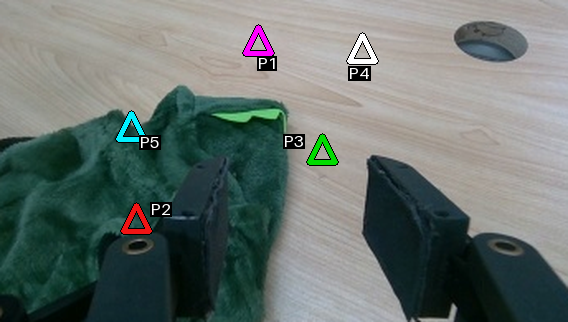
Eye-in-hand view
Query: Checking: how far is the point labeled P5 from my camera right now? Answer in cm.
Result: 22.5
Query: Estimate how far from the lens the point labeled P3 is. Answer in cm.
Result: 22.3
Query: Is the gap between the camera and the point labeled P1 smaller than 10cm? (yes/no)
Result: No.
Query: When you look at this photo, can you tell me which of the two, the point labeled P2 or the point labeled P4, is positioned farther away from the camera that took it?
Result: point labeled P4
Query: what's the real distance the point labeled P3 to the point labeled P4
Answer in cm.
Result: 10.2
